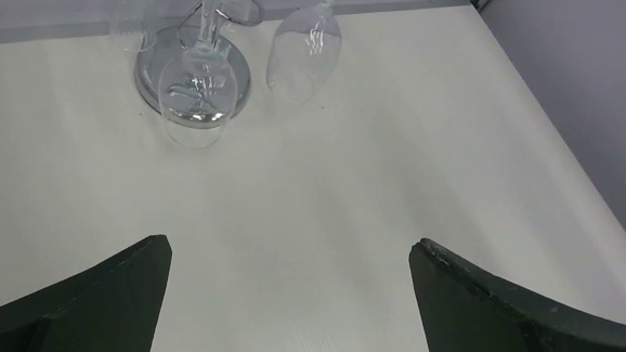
<question>What depth would a depth sensor at the camera report for the stem near x=328, y=1 (meters)?</question>
<answer>Approx. 0.419 m</answer>
<question>In the left-right direction, how far is the stem near x=328, y=1 from the fingers (meters)?</question>
<answer>Right: 0.039 m</answer>
